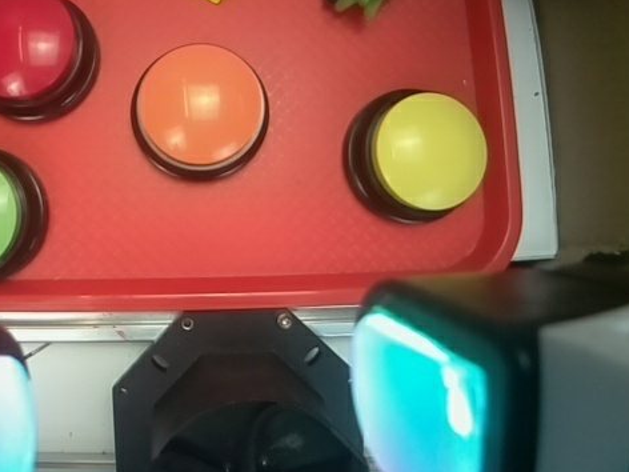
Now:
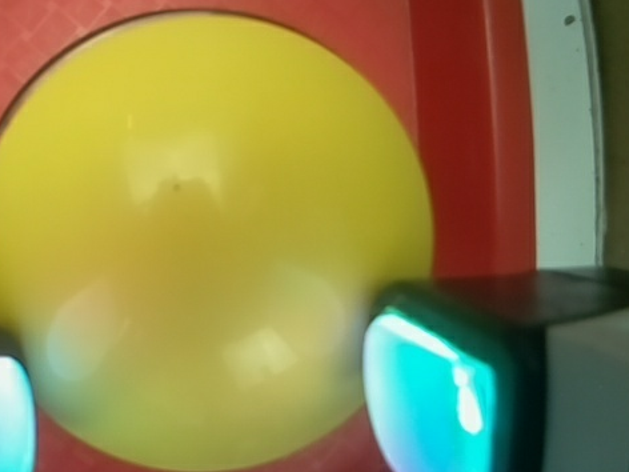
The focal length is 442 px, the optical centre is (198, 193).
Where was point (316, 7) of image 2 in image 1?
[443, 91]
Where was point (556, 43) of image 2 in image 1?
[530, 104]
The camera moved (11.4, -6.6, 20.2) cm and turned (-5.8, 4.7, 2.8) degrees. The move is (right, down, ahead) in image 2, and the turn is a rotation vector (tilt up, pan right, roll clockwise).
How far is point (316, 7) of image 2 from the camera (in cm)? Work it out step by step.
In image 1: (443, 91)
Lens distortion: too large to triangulate
Depth by eye ≈ 10.1 cm
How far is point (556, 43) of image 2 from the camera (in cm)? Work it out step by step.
In image 1: (530, 104)
Lens distortion: too large to triangulate
Depth by eye ≈ 11.1 cm
